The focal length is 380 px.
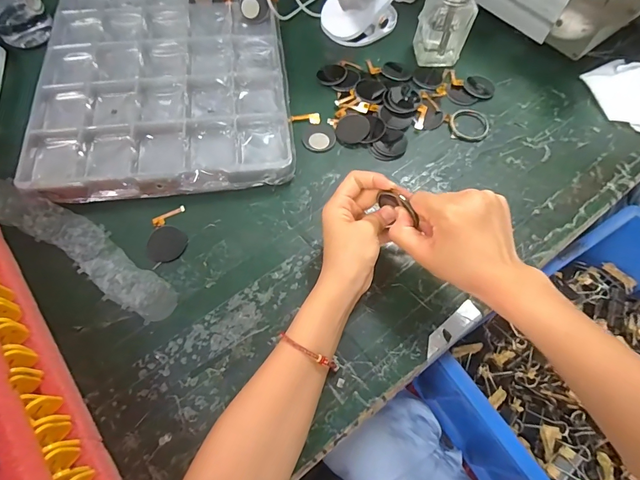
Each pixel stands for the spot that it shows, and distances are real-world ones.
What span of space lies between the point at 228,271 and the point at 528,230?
0.327 meters

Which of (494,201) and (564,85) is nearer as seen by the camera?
(494,201)

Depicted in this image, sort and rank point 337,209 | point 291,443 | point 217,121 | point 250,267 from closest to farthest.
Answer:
point 291,443, point 337,209, point 250,267, point 217,121

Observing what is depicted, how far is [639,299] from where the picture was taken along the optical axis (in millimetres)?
554

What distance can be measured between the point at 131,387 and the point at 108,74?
0.399 m

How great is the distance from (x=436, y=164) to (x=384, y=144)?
0.217 feet

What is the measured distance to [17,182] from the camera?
37.9 cm

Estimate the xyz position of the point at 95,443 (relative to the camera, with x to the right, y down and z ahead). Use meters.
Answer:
(-0.187, 0.169, 0.303)

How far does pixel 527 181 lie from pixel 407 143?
0.143 metres

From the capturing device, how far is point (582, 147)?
0.490 metres

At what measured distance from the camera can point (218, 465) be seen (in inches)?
10.61

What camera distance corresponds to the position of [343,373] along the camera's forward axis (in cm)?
35.8

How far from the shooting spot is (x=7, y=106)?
477 mm

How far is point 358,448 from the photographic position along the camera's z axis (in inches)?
17.79

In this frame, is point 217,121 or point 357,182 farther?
point 217,121

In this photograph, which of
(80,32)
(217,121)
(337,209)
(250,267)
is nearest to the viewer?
(337,209)

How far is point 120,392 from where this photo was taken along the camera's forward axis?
334 mm

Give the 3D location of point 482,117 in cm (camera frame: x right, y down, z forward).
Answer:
(20.4, -15.6, 50.2)

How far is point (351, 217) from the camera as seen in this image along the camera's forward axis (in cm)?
35.2

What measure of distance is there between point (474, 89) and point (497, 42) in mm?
104

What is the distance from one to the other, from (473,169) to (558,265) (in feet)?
0.532

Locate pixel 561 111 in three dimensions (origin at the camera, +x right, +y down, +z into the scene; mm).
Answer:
(307, -165, 516)

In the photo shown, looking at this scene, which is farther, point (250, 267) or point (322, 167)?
point (322, 167)
